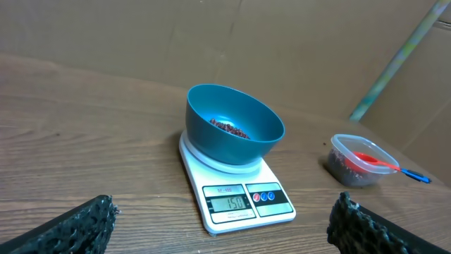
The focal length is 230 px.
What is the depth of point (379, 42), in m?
0.810
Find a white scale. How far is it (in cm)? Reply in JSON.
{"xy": [243, 200], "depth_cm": 32.7}
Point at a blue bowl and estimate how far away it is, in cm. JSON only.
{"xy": [218, 102], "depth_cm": 44.1}
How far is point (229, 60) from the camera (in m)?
0.644
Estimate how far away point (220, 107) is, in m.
0.446
